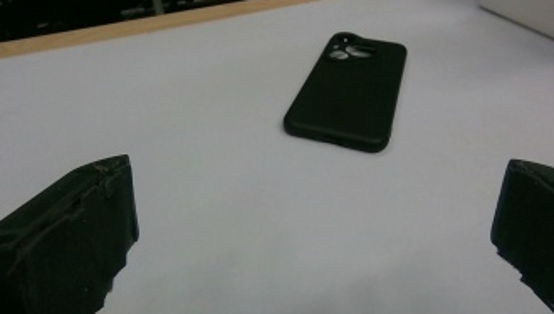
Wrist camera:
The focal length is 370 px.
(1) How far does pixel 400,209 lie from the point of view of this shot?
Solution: 8.6 inches
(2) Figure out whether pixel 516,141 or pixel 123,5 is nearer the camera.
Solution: pixel 516,141
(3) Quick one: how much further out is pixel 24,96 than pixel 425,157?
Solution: 2.3 inches
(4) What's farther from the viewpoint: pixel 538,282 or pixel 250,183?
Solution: pixel 250,183
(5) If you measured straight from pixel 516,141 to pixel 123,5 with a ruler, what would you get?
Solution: 66.4 inches
